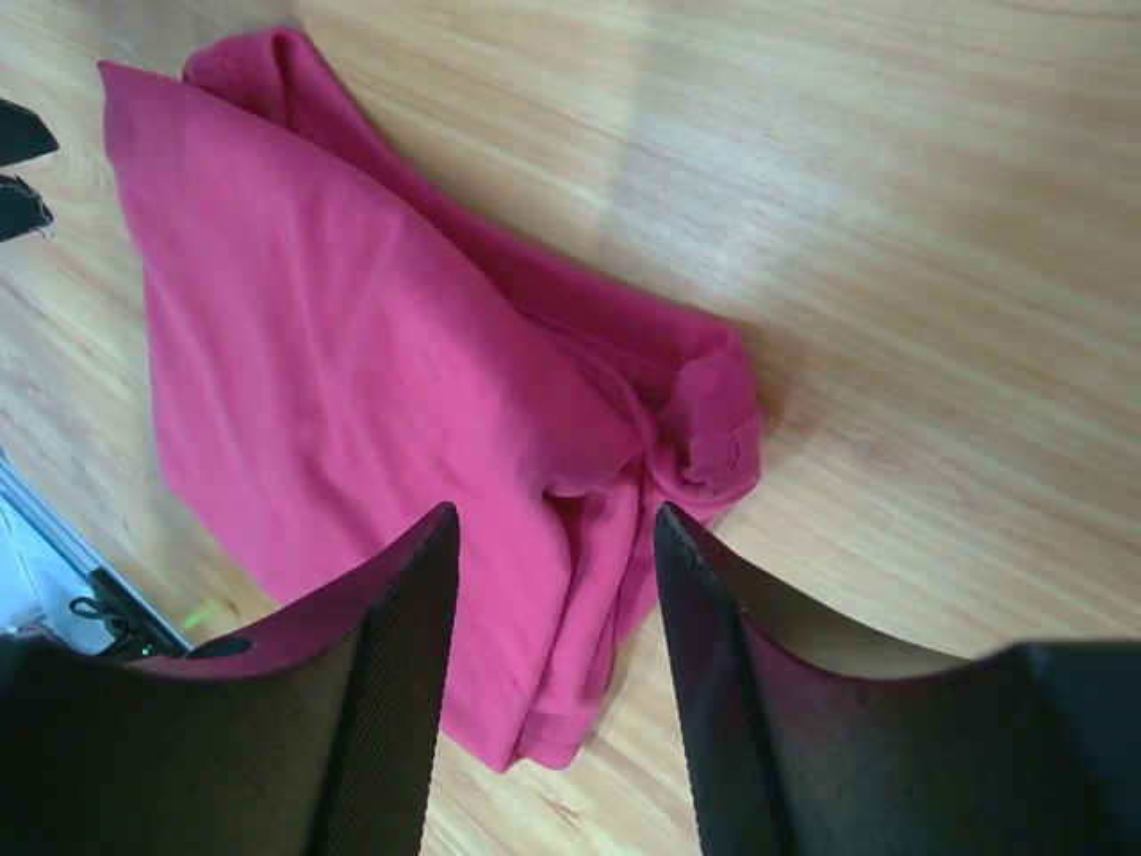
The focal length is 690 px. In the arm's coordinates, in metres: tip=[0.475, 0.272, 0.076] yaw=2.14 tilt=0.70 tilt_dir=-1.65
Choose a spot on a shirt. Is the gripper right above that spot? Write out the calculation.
Shirt: at (357, 357)
Going straight down, the gripper lands at: (596, 486)
Gap right in the image: about -0.082 m
Gap up in the image: about 0.013 m
Image right, in the arm's axes = (cos(yaw), sin(yaw)) = (cos(2.14), sin(2.14)) = (-0.539, 0.842)
Image up, in the arm's axes = (-sin(yaw), cos(yaw)) = (-0.842, -0.539)
Move = gap right * image right + gap up * image up = -0.082 * (-0.539, 0.842) + 0.013 * (-0.842, -0.539) = (0.033, -0.076) m
Goal = tip + move = (0.475, 0.272) + (0.033, -0.076) = (0.508, 0.196) m
Length of the move = sqrt(0.033^2 + (-0.076)^2) = 0.083 m
Lined up (within 0.02 m)? 0.083 >= 0.02, so no
